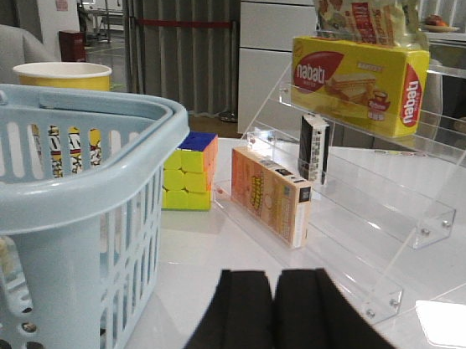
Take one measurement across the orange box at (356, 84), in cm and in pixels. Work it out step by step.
Real span ≈ 9.1 cm
Endpoints: (352, 124), (362, 43)
Span in the image = √((362 − 352)² + (124 − 43)²) = 82 px
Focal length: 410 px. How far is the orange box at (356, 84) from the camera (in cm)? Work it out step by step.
Distance = focal length × real span / span in the image = 410 × 9.1 / 82 = 45.5 cm
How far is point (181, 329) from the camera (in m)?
0.37
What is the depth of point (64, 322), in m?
0.24
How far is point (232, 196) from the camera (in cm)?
59.8
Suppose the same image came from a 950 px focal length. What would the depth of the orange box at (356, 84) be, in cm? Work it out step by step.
Distance = focal length × real span / span in the image = 950 × 9.1 / 82 = 105.4 cm
